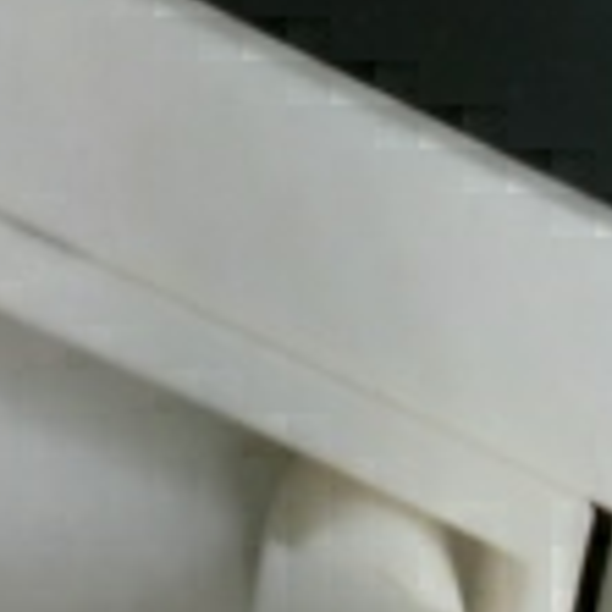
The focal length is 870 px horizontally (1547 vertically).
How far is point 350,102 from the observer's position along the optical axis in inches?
4.43

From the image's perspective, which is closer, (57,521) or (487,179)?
(487,179)

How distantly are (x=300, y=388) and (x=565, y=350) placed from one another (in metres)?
0.036

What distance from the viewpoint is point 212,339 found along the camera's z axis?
116 millimetres

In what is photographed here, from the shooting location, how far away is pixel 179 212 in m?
0.114

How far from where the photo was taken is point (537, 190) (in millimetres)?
114

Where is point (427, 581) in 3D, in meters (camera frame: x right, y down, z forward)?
(0.017, 0.022, 0.123)

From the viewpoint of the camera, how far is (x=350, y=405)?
0.383 feet

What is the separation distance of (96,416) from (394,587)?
2.17 inches

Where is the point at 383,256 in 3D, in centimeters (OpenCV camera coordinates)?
(1.0, -0.4, 11.4)

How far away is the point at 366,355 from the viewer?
11.6 cm

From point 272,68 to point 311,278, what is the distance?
0.016 m

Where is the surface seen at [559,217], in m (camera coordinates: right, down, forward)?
(0.033, -0.007, 0.113)

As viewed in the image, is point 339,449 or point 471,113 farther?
point 471,113

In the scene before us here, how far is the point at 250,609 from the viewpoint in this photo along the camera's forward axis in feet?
0.485

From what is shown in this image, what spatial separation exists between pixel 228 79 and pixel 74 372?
47 millimetres

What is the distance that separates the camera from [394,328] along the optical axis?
4.54 inches

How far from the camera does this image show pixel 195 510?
0.479ft

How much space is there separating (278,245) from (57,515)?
0.180 ft

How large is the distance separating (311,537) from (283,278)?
23 millimetres

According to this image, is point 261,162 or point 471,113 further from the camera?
point 471,113
